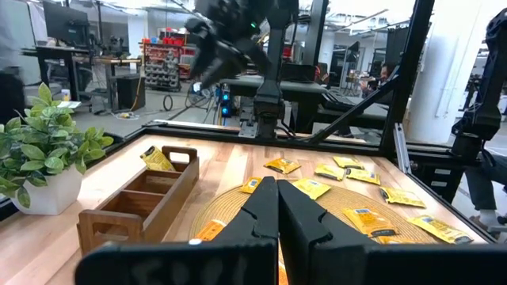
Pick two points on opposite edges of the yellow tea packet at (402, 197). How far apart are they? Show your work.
Real size ≈ 8.2 cm
Endpoints: (381, 194), (421, 200)
Apparent size = √((421 - 381)² + (200 - 194)²) = 40 px
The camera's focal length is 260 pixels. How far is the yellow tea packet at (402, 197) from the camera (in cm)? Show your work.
Depth = focal length × real size / apparent size = 260 × 8.2 / 40 = 53.3 cm
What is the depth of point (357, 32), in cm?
399.2
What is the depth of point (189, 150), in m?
0.514
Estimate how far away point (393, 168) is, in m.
0.706
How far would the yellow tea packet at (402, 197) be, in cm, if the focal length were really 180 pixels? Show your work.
Depth = focal length × real size / apparent size = 180 × 8.2 / 40 = 36.9 cm
